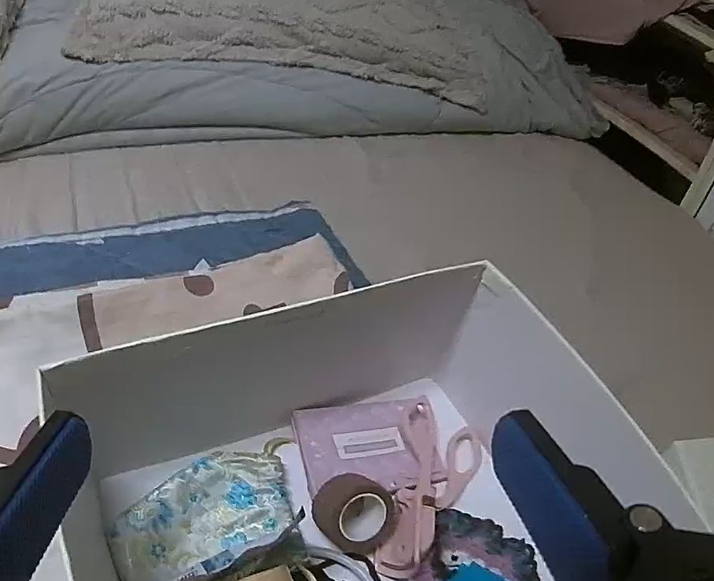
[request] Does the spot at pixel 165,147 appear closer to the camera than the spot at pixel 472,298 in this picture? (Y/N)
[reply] N
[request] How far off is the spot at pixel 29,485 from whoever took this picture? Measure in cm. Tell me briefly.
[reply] About 7.0 cm.
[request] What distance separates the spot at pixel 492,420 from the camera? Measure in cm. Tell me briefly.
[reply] Around 32.2 cm.
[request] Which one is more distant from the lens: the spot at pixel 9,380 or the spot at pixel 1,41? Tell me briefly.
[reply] the spot at pixel 1,41
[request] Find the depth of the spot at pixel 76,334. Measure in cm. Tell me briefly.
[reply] Maybe 30.4 cm.
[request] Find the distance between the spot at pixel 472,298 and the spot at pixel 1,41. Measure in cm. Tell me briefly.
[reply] Around 67.4 cm.
